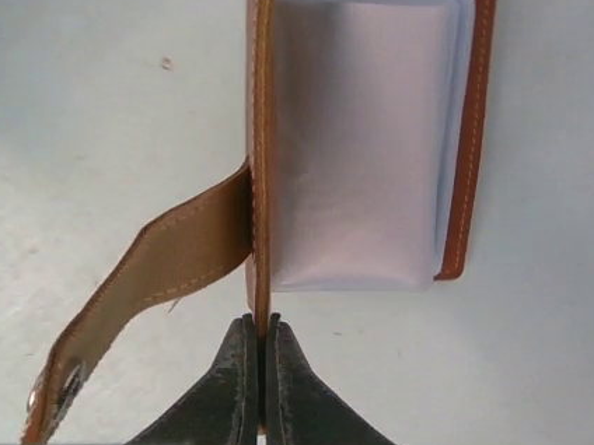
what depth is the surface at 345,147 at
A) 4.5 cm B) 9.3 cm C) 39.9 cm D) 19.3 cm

D)

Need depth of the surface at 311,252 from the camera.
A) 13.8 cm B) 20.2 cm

B)

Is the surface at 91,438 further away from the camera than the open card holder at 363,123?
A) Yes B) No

A)

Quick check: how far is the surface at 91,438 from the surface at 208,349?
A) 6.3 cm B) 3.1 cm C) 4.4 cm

A)

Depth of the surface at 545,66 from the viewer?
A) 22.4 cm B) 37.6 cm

A)

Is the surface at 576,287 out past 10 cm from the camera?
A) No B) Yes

B)

